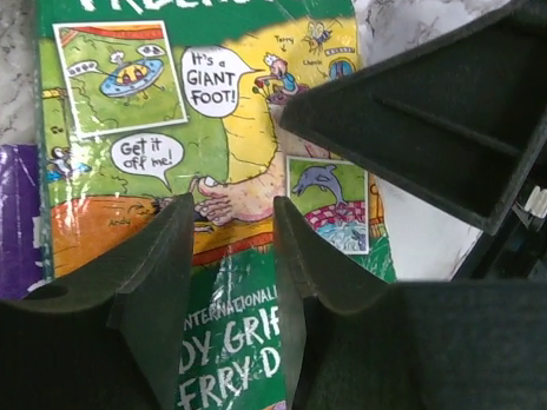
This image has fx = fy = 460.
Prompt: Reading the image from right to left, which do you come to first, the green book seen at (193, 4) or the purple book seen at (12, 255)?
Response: the green book

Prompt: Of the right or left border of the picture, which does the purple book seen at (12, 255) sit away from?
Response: right

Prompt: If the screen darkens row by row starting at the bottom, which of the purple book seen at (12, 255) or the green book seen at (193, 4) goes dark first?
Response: the purple book

